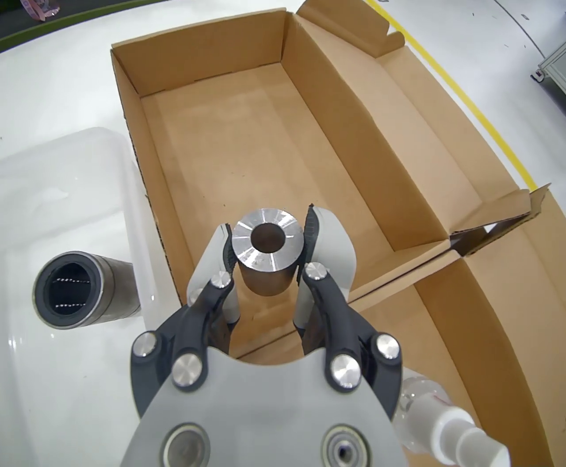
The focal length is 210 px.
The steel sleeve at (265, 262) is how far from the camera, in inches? 4.1 in
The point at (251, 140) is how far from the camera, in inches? 10.0 in
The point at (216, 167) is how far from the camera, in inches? 9.4 in
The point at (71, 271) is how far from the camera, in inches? 5.7 in
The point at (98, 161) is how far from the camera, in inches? 6.2 in
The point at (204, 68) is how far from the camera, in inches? 10.3 in
